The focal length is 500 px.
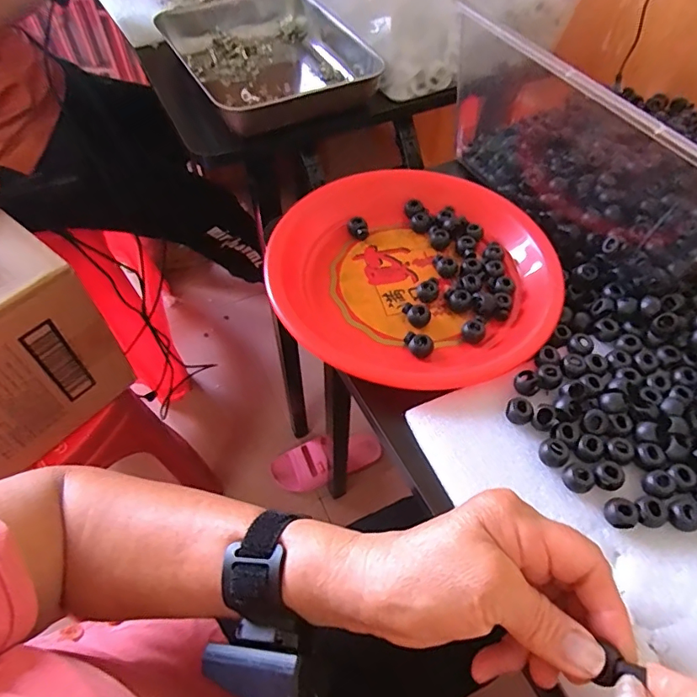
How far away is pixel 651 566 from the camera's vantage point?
0.288 meters

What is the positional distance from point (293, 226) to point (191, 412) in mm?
851

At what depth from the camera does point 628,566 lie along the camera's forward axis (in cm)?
28.9

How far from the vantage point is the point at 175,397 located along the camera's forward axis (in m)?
1.166

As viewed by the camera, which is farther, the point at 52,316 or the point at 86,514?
the point at 52,316

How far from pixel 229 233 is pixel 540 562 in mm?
900

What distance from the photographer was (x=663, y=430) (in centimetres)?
32.0

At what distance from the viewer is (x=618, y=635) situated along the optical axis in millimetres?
225

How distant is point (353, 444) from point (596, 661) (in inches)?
36.67

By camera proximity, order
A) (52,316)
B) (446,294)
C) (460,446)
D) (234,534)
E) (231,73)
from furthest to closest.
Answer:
(231,73), (52,316), (446,294), (460,446), (234,534)

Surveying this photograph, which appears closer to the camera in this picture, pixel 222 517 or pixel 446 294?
pixel 222 517

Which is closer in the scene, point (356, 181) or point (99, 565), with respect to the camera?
point (99, 565)

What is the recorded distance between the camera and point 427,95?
59.6 centimetres

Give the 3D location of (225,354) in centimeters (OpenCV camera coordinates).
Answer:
(-31.6, 1.6, 128.8)

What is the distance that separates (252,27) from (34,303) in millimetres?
453

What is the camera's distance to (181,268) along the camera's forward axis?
4.706 ft

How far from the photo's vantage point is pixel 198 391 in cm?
118.8

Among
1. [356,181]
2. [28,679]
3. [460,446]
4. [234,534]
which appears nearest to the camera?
[28,679]

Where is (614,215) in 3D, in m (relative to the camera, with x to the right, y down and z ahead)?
(0.218, -0.109, 0.412)

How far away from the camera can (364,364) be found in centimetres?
35.2

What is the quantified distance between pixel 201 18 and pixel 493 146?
43.1cm

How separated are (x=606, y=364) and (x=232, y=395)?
3.182ft

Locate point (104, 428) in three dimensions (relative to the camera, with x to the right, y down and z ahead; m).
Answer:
(-0.342, 0.113, 0.705)
